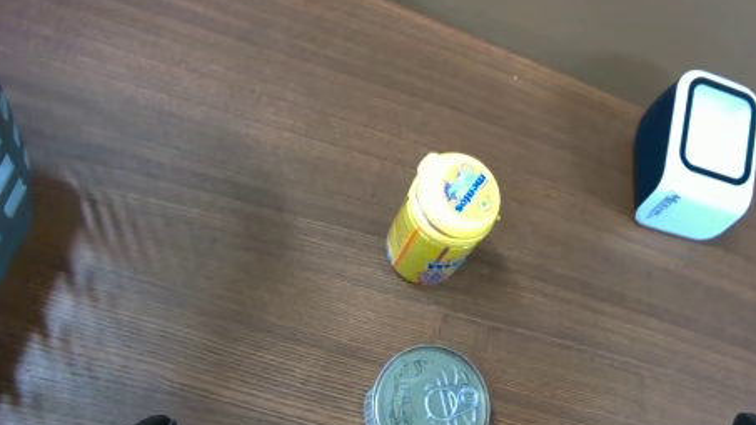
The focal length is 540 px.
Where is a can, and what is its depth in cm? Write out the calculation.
Location: (448, 215)
Edge pixels: (403, 202), (482, 238)
Size in the image = √((482 - 403)² + (238 - 202)²) = 87 px
True size ≈ 5.3 cm
Depth = focal length × true size / size in the image = 540 × 5.3 / 87 = 32.9 cm
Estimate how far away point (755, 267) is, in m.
0.513
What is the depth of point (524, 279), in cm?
42.8
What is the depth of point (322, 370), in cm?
35.2
